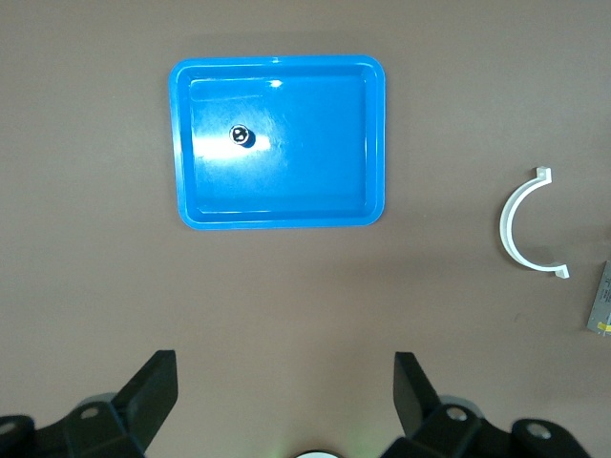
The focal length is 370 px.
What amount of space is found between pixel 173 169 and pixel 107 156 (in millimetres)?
109

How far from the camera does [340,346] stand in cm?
66.8

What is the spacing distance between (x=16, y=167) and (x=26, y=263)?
16.3 centimetres

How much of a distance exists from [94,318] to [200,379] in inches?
8.51

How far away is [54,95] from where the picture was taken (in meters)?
0.587

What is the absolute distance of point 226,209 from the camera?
62.4 cm

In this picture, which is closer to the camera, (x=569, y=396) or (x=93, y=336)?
(x=93, y=336)

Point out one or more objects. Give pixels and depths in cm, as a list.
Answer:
- tray (277, 222): 61.1 cm

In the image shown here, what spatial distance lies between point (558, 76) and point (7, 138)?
2.970 feet

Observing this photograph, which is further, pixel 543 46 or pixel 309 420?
pixel 309 420

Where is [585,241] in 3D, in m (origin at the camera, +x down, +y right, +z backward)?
(0.016, 0.491, -0.649)

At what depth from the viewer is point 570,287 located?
0.662 metres

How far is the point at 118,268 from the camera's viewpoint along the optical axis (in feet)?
2.082

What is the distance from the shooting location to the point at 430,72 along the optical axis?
597 mm

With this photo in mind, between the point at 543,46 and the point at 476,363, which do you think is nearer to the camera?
the point at 543,46

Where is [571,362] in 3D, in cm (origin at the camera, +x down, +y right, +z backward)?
(24.2, 49.2, -68.6)

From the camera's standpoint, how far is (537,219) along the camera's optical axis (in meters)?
0.641

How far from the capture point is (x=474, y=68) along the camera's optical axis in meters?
0.598
